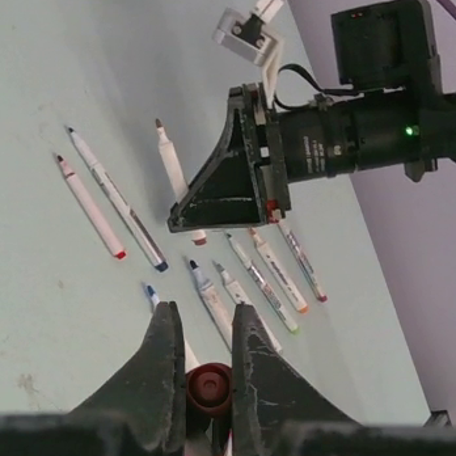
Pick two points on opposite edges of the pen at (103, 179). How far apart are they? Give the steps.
True size ≈ 13.3 cm
Opposite edges: (69, 127), (164, 270)
Apparent size = sqrt((164 - 69)^2 + (270 - 127)^2) = 172 px
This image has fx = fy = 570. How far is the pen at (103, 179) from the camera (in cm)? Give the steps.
Depth = focal length * true size / apparent size = 570 * 13.3 / 172 = 44.1 cm
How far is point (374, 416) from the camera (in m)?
0.680
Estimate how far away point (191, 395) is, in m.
0.086
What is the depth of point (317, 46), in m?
0.876
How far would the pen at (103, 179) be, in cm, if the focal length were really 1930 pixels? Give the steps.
Depth = focal length * true size / apparent size = 1930 * 13.3 / 172 = 149.2 cm
